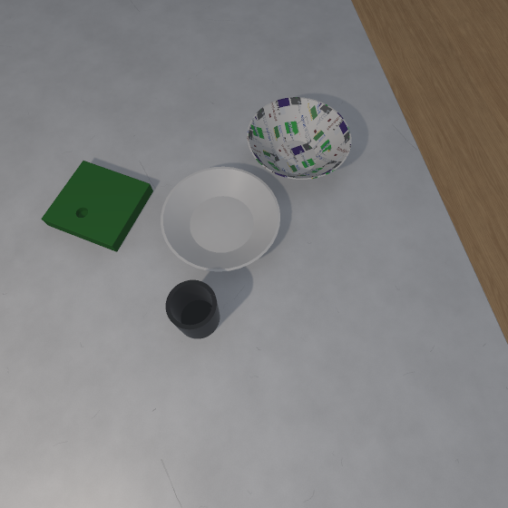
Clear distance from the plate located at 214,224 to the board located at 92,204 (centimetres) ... 3.2
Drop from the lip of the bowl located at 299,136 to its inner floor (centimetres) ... 4.0
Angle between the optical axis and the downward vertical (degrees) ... 23
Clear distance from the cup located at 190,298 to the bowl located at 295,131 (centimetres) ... 15.9
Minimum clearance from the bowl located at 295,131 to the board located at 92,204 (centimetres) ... 13.1
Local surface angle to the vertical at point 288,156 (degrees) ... 90
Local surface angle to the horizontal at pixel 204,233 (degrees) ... 0
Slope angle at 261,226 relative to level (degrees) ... 33
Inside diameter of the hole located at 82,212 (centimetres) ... 1.4
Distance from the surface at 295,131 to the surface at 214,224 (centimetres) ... 17.4
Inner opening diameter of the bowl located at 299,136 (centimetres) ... 12.6
